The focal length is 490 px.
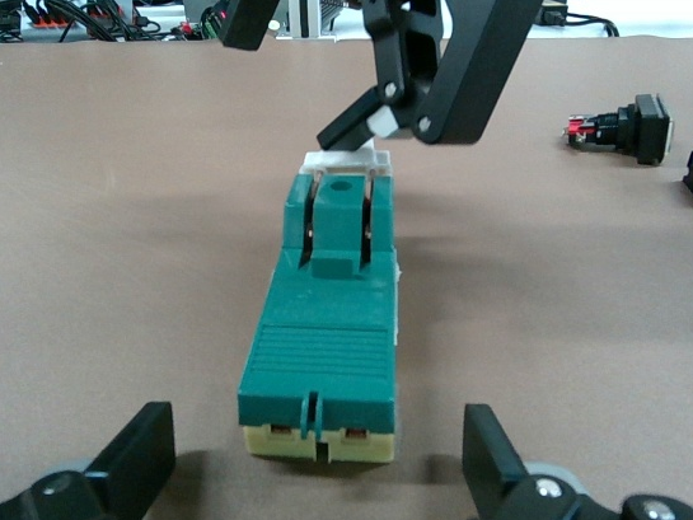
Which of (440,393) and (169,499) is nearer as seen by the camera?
(169,499)

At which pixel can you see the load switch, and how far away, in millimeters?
(323, 346), 144 millimeters

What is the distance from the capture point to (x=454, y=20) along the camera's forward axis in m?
0.163

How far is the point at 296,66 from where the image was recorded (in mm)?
542

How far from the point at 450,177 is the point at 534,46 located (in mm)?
415

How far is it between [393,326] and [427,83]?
9.5cm

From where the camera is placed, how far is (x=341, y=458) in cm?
14.3

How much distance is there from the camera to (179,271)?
0.746ft

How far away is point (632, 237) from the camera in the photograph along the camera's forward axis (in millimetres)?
246

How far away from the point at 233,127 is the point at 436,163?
0.540 ft

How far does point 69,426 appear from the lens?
15.8 cm

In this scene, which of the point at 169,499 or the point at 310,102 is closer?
the point at 169,499

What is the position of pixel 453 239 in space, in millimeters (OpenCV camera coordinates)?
(54, -10, 248)

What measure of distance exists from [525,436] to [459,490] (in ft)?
0.096

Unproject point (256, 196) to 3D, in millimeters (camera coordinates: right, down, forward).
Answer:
(-53, -37, 288)

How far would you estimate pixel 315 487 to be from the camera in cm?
14.0

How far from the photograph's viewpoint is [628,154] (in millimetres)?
332

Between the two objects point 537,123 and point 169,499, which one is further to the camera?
point 537,123
